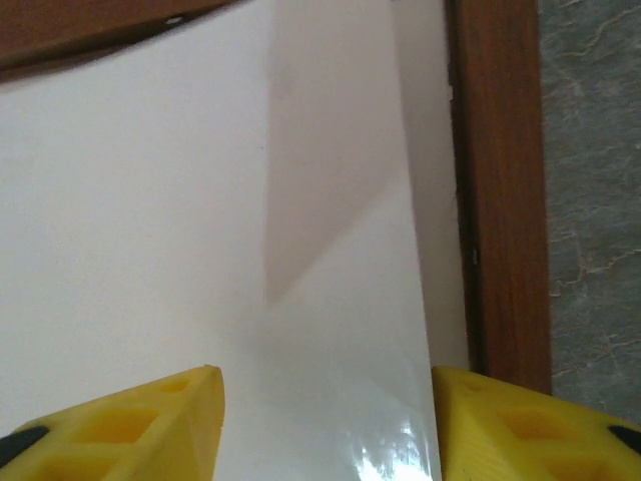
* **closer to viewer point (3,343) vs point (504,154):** point (504,154)
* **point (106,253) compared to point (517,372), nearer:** point (517,372)
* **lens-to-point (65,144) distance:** 120mm
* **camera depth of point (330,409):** 116mm
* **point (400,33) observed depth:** 98mm
